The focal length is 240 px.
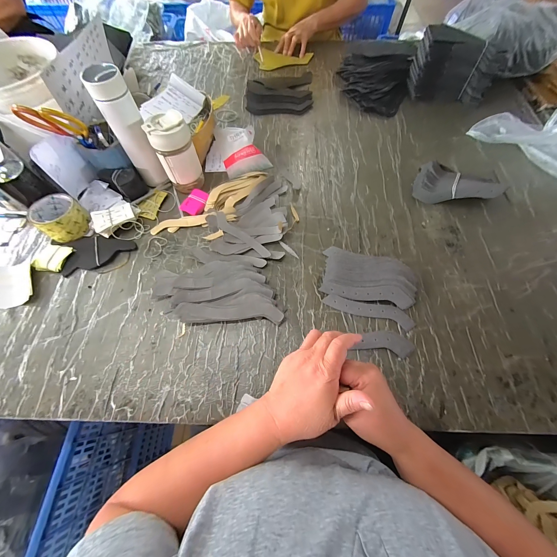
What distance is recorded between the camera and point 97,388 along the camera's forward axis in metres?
0.406

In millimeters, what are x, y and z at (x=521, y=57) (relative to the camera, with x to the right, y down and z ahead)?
(736, -669, 737)

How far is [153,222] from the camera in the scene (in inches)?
21.98

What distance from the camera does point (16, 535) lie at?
527 mm

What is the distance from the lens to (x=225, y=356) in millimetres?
428

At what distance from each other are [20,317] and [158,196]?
35.8 centimetres

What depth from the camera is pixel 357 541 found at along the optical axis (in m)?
0.198

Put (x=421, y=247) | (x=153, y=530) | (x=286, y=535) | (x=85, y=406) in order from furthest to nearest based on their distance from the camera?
(x=421, y=247), (x=85, y=406), (x=153, y=530), (x=286, y=535)

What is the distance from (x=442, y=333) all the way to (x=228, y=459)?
0.401 meters

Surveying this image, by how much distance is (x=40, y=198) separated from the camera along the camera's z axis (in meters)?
0.514

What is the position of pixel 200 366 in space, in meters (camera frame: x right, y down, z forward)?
(-0.134, 0.153, 0.420)

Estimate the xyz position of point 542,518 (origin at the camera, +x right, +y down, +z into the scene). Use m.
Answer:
(0.538, 0.490, 0.495)

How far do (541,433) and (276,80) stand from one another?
104.1 cm

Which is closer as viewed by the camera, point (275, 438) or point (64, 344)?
point (275, 438)

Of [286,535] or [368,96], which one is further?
[368,96]

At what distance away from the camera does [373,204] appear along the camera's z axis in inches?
22.86

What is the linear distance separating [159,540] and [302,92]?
1000 millimetres

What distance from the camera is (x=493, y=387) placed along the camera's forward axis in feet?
1.287

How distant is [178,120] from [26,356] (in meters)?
0.515

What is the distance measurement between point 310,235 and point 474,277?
0.337 m

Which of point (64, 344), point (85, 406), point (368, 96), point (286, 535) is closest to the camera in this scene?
point (286, 535)

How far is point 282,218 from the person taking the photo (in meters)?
0.522

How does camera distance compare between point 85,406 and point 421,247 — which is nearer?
point 85,406
